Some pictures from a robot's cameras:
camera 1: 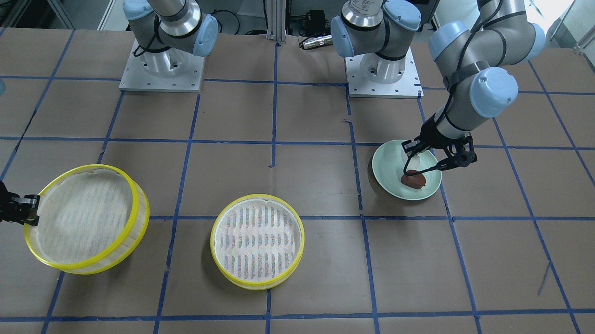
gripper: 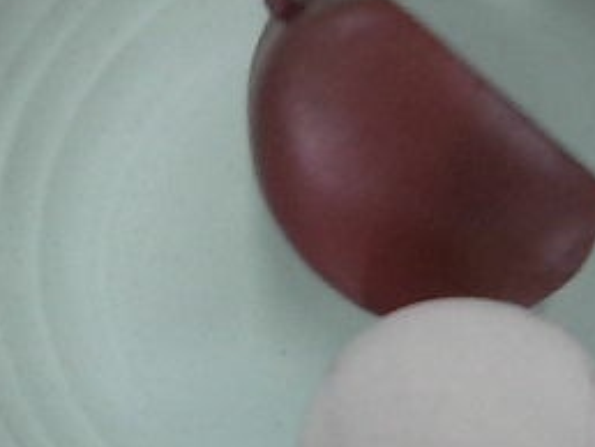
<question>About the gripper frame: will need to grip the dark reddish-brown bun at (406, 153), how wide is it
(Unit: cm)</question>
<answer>Approximately 4.1 centimeters.</answer>
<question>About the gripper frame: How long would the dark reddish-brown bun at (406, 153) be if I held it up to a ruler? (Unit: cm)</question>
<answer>6.2 centimeters.</answer>
